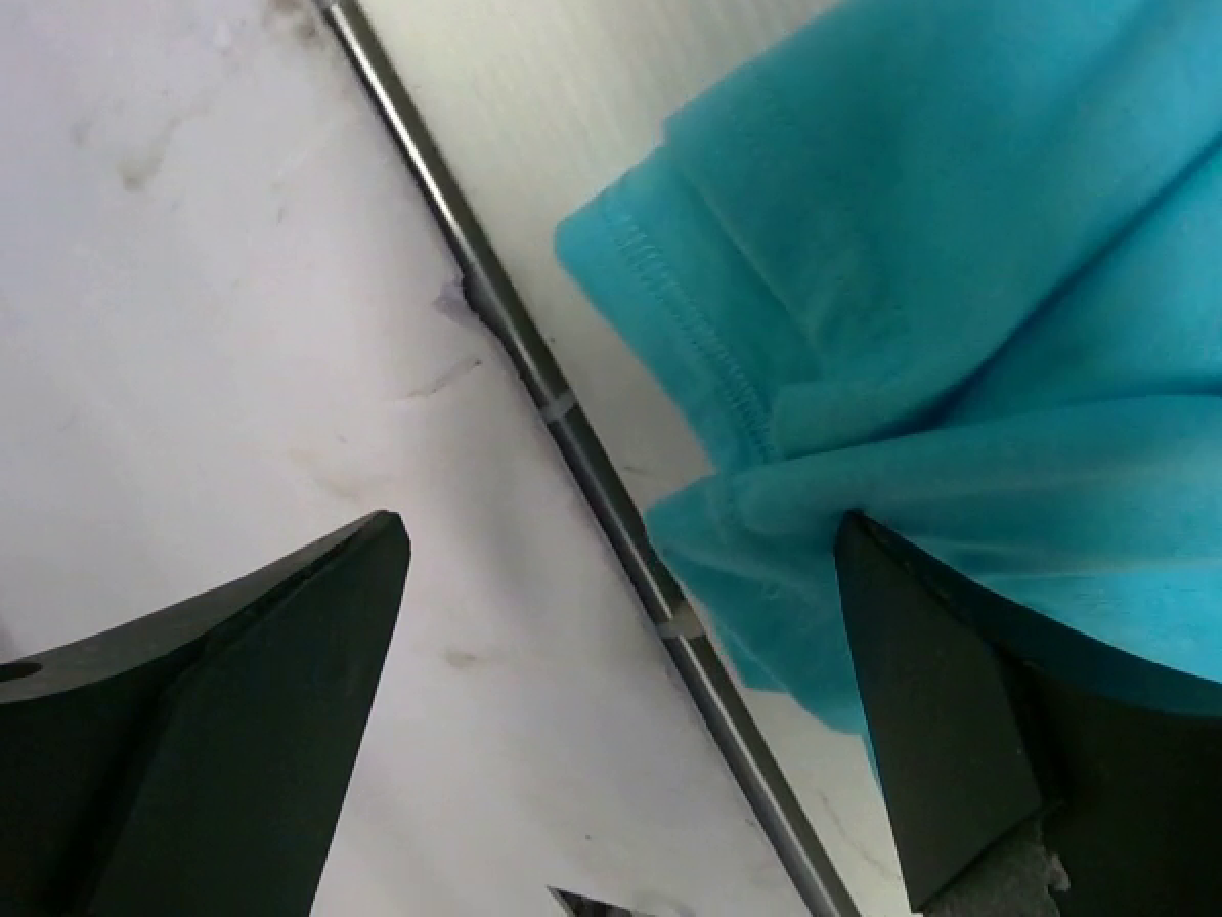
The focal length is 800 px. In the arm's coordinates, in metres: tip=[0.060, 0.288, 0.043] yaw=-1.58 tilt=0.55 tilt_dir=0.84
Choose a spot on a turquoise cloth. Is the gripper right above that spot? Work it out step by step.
Turquoise cloth: pixel (956, 273)
Going straight down, the gripper lands at: (685, 449)
Error right in the image ≈ 0.048 m
Error up in the image ≈ 0.050 m
Image right, in the arm's axes = (cos(yaw), sin(yaw)) = (cos(-1.58), sin(-1.58)) = (-0.009, -1.000)
Image up, in the arm's axes = (-sin(yaw), cos(yaw)) = (1.000, -0.009)
Move = error right × image right + error up × image up = 0.048 × (-0.009, -1.000) + 0.050 × (1.000, -0.009) = (0.050, -0.048) m
Target = tip + move = (0.060, 0.288) + (0.050, -0.048) = (0.110, 0.240) m
Distance to move = √(0.050² + (-0.048)²) = 0.069 m
Lined up (within 0.02 m)? 0.069 ≥ 0.02, so no
